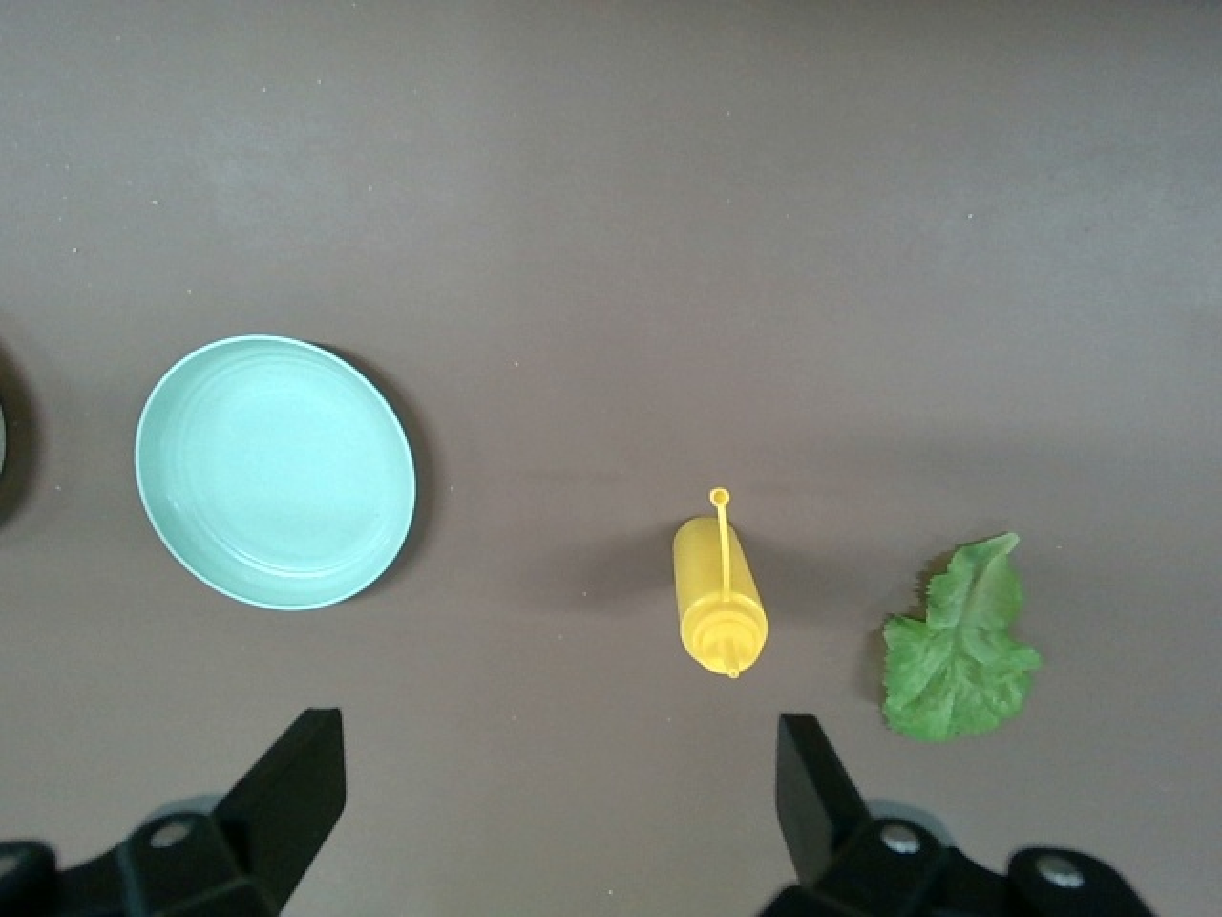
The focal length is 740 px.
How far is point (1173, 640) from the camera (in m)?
0.543
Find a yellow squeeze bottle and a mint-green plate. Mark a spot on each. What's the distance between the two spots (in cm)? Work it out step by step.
Yellow squeeze bottle: at (722, 625), depth ≈ 39.0 cm
Mint-green plate: at (273, 459), depth ≈ 53.1 cm
Difference across the image ≈ 31.5 cm
Depth difference = 53.1 - 39.0 = 14.1 cm
Straight-line distance = √(difference across the image² + depth difference²) = √(31.5² + 14.1²) = 34.5 cm
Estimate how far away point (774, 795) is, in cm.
58.8
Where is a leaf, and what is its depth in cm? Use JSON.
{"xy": [957, 679], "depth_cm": 54.7}
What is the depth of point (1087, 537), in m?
0.527
